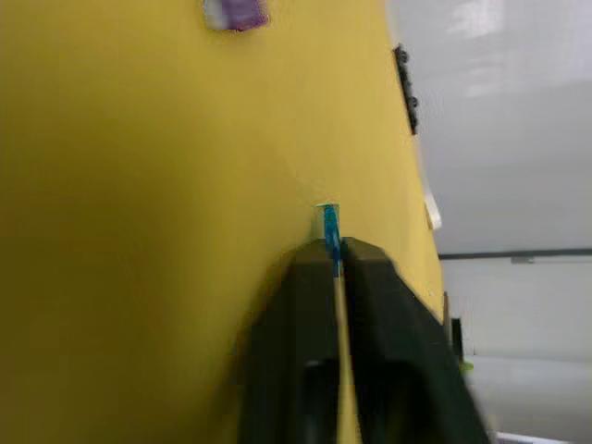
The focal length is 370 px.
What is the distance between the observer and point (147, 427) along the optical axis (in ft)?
0.174

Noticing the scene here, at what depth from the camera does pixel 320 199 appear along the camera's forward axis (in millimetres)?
118

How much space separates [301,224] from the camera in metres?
0.104

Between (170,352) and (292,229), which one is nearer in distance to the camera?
(170,352)

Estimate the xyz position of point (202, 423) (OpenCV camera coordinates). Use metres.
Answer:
(-0.016, 0.034, 0.061)

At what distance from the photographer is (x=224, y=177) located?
74mm

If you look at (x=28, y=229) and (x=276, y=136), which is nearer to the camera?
(x=28, y=229)

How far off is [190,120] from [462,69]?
95.2 centimetres

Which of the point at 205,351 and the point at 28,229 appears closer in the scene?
the point at 28,229

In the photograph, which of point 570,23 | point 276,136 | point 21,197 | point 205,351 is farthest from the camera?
point 570,23

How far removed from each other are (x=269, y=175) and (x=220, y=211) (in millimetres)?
23

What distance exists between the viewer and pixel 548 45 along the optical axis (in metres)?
0.784

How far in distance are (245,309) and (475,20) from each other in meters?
0.909

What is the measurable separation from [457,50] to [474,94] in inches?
5.47

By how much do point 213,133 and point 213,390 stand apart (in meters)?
0.048

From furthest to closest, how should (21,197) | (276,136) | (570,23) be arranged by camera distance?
1. (570,23)
2. (276,136)
3. (21,197)

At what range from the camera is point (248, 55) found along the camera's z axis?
0.282 feet

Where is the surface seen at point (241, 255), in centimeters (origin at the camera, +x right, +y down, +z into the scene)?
(-1.1, 0.7, 7.6)

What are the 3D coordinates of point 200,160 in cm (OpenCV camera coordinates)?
(-1.8, -1.2, 6.8)

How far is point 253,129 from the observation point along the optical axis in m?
0.086

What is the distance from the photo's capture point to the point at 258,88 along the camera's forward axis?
89mm

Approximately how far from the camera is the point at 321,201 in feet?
0.391

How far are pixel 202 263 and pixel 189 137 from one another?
0.074 feet
